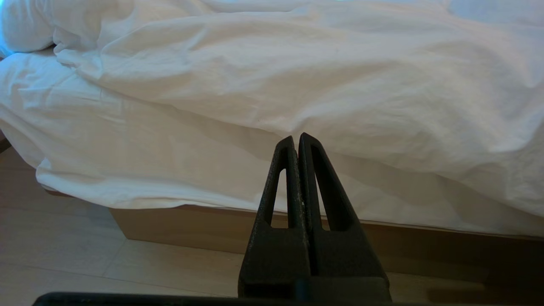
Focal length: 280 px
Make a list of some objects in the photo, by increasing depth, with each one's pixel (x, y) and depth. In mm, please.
- white blanket: [453, 90], 347 mm
- bed: [430, 114], 347 mm
- white bed sheet: [83, 139], 558 mm

